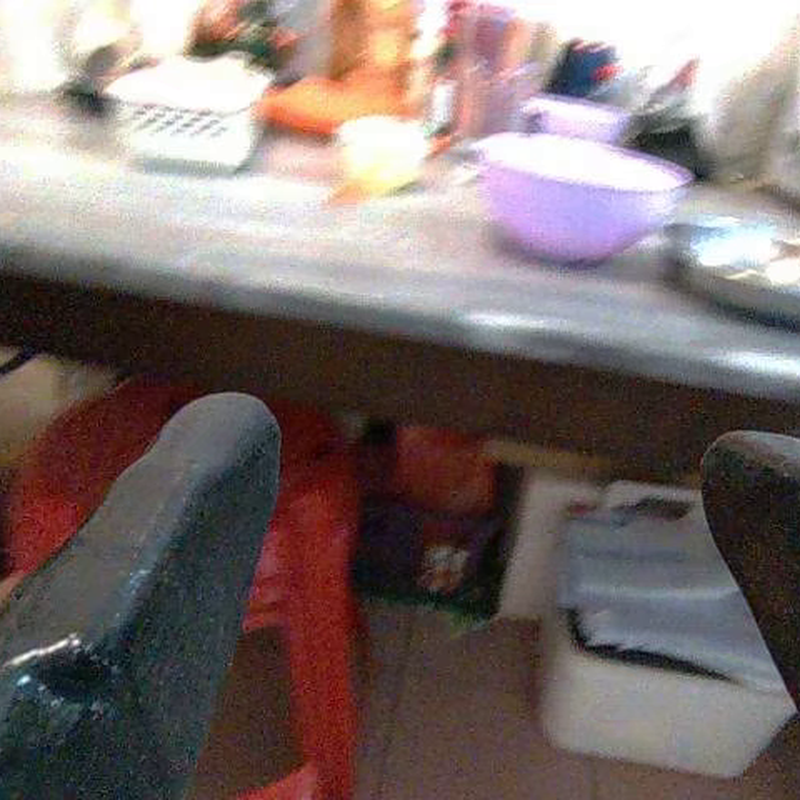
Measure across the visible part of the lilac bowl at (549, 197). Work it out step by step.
Real size ≈ 12.6 cm
Endpoints: (483, 186), (669, 217)
Size in pixels = sqrt((669 - 483)^2 + (217 - 186)^2) = 189 px
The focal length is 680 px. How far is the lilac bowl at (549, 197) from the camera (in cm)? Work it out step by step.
Distance from the camera = focal length * real size / size in pixels = 680 * 12.6 / 189 = 45.3 cm
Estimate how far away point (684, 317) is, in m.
0.42
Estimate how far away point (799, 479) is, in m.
0.08
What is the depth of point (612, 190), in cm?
41.5
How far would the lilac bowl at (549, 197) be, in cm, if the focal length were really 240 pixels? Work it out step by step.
Distance from the camera = focal length * real size / size in pixels = 240 * 12.6 / 189 = 16.0 cm
